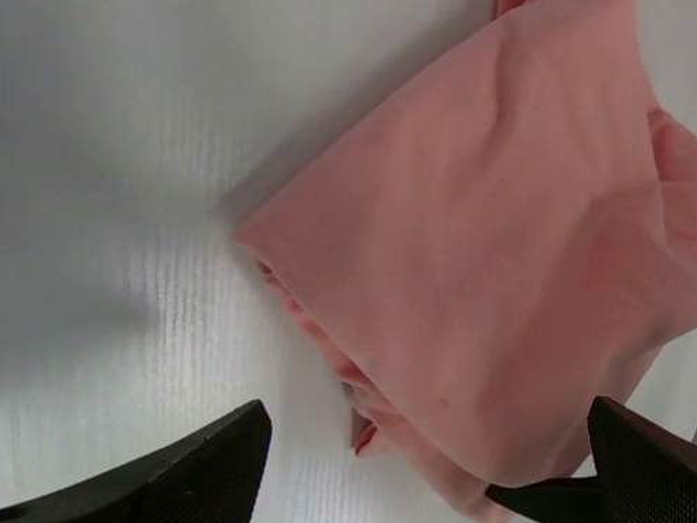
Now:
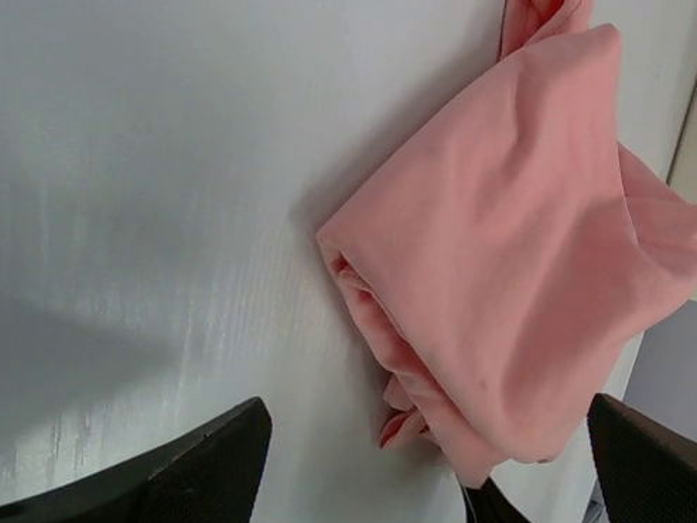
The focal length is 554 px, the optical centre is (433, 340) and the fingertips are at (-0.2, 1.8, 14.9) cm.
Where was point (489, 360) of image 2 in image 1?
[454, 374]
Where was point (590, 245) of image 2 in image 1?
[600, 241]
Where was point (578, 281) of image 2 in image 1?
[585, 282]
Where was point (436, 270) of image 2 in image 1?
[382, 273]
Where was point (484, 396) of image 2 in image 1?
[445, 415]
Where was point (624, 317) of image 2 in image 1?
[638, 325]
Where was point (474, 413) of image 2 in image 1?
[433, 434]
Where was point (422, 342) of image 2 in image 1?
[362, 356]
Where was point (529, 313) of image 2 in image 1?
[515, 319]
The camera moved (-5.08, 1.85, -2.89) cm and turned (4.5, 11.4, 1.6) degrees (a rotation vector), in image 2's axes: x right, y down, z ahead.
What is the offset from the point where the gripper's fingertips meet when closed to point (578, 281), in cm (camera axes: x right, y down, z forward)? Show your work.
Match in image 1: (585, 282)
Lens distortion: small
Corrected for the turn = (585, 282) rotated by (-4.5, -11.4, -1.6) degrees = (470, 324)
Disparity in x = 470 − 578 = -108 px
Pixels from centre = 470 − 433 = 37 px
Depth = (focal length × move right − pixels from centre × move ahead) / disparity = (554 × (-5.08) − 37 × (-2.89)) / (-108) = (-2814.32 − (-106.93)) / (-108) = -2707.39 / (-108) = 25.1 cm
Right of the camera = (x − centre x) × depth / focal length = (578 − 433) × 25.1 / 554 = 6.6 cm
Down from the camera = (y − centre y) × depth / focal length = (281 − 340) × 25.1 / 554 = -2.7 cm
Offset = (right, down, depth) − fingertips = (6.6, -2.7, 25.1) − (-0.2, 1.8, 14.9) = (6.8, -4.5, 10.2) cm
Would the fingertips close on that exact spot? no
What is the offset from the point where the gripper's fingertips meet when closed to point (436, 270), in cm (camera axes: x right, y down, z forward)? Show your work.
Match in image 1: (382, 273)
Lens distortion: small
Corrected for the turn = (382, 273) rotated by (-4.5, -11.4, -1.6) degrees = (267, 318)
Disparity in x = 267 − 436 = -169 px
Pixels from centre = 267 − 433 = -166 px
Depth = (focal length × move right − pixels from centre × move ahead) / disparity = (554 × (-5.08) − (-166) × (-2.89)) / (-169) = (-2814.32 − 479.74) / (-169) = -3294.06 / (-169) = 19.5 cm
Right of the camera = (x − centre x) × depth / focal length = (436 − 433) × 19.5 / 554 = 0.1 cm
Down from the camera = (y − centre y) × depth / focal length = (270 − 340) × 19.5 / 554 = -2.5 cm
Offset = (right, down, depth) − fingertips = (0.1, -2.5, 19.5) − (-0.2, 1.8, 14.9) = (0.3, -4.3, 4.6) cm
Would the fingertips close on that exact spot? no
